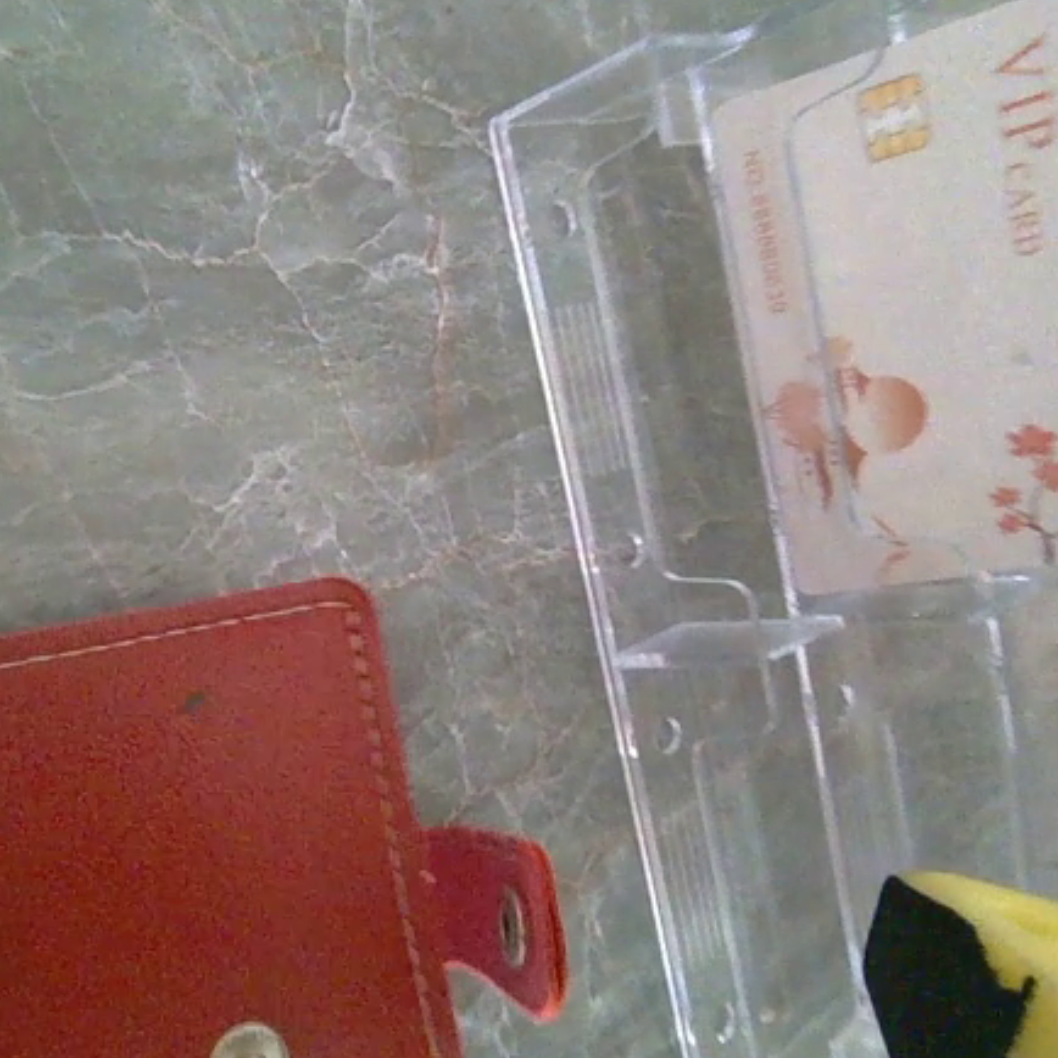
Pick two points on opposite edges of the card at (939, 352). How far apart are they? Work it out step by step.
Real size ~ 8.7 cm
Opposite edges: (900, 33), (967, 577)
Apparent size = sqrt((967 - 900)**2 + (577 - 33)**2) = 548 px
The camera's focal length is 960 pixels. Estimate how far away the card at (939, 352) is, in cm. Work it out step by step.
Distance from the camera = focal length * real size / apparent size = 960 * 8.7 / 548 = 15.2 cm
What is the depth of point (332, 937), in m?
0.111
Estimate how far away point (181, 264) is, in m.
0.135
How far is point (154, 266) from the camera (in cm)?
13.3
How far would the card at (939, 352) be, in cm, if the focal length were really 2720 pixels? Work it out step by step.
Distance from the camera = focal length * real size / apparent size = 2720 * 8.7 / 548 = 43.2 cm
